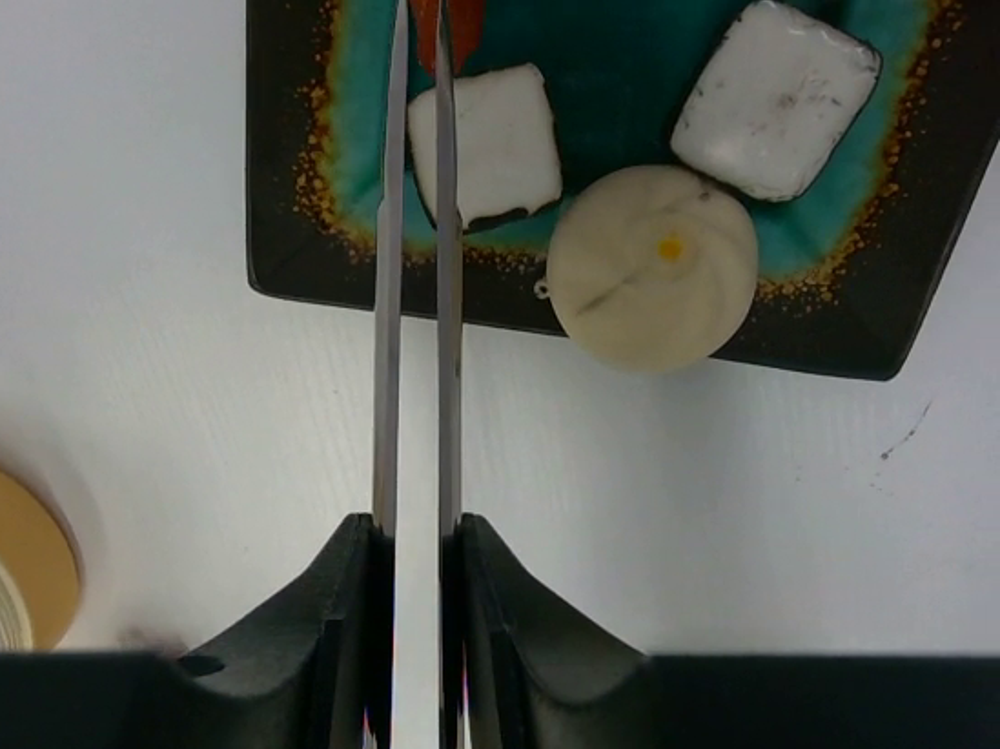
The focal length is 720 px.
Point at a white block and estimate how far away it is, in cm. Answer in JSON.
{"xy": [787, 82], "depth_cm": 17.9}
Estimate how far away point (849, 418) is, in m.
0.241
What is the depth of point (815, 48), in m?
0.175
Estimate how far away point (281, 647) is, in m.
0.081
